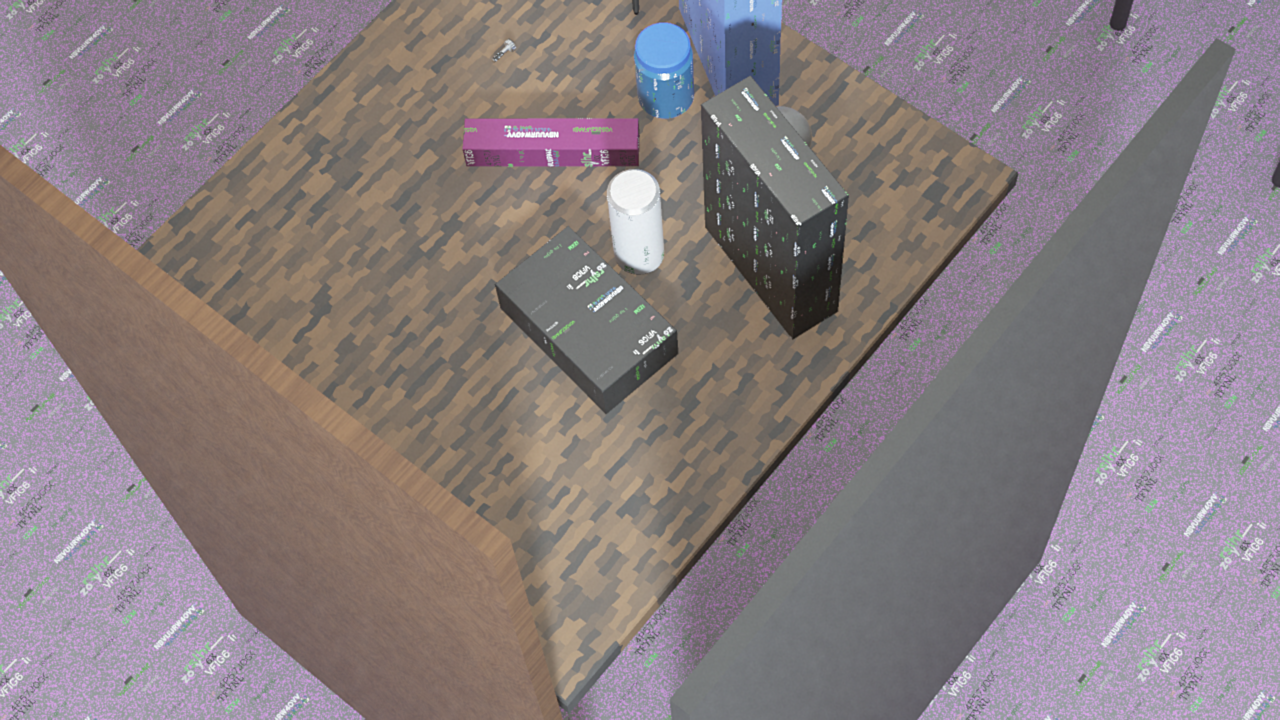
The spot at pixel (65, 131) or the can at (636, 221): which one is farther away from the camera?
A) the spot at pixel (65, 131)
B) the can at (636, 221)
A
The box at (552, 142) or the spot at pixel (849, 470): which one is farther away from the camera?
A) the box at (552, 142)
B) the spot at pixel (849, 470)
B
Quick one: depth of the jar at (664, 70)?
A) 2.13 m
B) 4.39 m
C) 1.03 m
A
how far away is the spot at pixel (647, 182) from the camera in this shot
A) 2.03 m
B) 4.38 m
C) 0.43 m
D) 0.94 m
A
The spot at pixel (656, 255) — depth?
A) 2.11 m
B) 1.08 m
A
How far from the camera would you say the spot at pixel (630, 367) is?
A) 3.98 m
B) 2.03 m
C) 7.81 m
B
